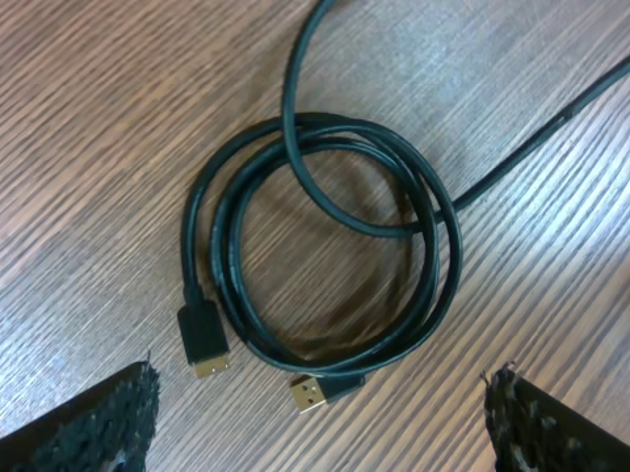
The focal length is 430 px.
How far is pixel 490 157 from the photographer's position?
0.707ft

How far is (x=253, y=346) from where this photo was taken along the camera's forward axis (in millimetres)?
177

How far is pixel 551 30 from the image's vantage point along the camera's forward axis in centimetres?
22.3

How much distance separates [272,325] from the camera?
187 millimetres

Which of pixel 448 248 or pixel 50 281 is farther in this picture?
pixel 448 248

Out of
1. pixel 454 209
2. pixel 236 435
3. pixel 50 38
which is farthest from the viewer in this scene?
pixel 454 209

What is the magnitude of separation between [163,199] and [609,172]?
0.791 ft

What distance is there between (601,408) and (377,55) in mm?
238

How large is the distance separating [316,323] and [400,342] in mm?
39

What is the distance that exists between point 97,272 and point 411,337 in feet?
0.442

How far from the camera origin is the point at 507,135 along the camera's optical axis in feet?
0.715

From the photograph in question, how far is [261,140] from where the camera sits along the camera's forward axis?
18.3 centimetres

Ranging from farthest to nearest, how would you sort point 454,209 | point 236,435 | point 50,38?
point 454,209 → point 236,435 → point 50,38

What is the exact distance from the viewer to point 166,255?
0.174 m

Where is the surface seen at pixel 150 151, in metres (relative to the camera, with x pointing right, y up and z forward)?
(-0.065, 0.034, 0.171)

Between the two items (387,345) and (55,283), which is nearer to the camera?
(55,283)

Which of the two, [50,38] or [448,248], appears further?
[448,248]

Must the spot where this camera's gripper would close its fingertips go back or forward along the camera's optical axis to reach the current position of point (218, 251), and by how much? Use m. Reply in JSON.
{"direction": "forward", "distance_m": 0.081}

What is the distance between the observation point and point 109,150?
0.549 ft

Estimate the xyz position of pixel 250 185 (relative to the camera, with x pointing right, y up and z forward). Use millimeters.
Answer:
(-27, 21, 179)

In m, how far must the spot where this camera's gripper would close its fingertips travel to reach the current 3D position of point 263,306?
0.094

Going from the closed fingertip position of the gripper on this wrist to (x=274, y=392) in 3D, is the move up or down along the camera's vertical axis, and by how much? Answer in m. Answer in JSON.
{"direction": "down", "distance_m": 0.035}

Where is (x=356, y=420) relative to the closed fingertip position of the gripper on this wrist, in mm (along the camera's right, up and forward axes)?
(17, -53, 104)

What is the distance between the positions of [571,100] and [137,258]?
0.235m

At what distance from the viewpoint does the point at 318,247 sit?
0.192 meters

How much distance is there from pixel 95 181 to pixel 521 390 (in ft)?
0.524

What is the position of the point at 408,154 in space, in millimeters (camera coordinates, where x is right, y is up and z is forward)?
(42, 36, 188)
